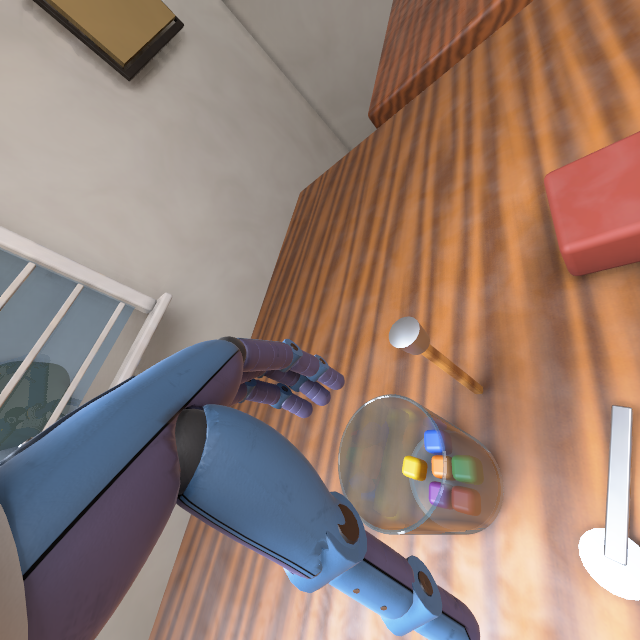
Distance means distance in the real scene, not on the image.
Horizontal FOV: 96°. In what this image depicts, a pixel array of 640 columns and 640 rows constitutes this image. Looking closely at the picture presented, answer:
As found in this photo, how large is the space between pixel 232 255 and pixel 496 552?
1438 millimetres

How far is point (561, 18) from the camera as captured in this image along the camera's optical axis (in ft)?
1.597

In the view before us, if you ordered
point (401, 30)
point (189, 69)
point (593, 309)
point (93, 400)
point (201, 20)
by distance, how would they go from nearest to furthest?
point (93, 400), point (593, 309), point (401, 30), point (189, 69), point (201, 20)

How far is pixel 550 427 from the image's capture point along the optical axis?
0.257 metres

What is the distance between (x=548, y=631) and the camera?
0.207 meters

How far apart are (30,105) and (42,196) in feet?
1.123

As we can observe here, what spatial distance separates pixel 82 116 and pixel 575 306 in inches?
64.47

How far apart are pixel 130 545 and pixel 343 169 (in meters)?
0.968

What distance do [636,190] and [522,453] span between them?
0.819 feet

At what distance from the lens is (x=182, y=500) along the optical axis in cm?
7.5

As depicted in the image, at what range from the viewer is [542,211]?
35.5 centimetres

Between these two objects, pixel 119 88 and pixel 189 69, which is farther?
pixel 189 69

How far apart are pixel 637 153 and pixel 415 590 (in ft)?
1.269

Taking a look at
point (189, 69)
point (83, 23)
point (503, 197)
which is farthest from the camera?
point (189, 69)

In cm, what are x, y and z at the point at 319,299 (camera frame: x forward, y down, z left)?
(63.6, -4.5, 0.1)

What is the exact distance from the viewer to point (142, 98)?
4.256 feet

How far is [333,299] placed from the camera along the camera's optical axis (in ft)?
1.958

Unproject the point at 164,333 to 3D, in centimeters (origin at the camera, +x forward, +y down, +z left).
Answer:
(115.5, 5.4, 62.5)

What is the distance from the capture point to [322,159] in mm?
2154

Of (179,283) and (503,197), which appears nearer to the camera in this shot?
(503,197)

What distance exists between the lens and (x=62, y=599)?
46 mm

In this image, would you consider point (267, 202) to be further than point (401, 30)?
Yes

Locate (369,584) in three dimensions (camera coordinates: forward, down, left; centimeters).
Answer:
(9.0, 8.3, -1.5)
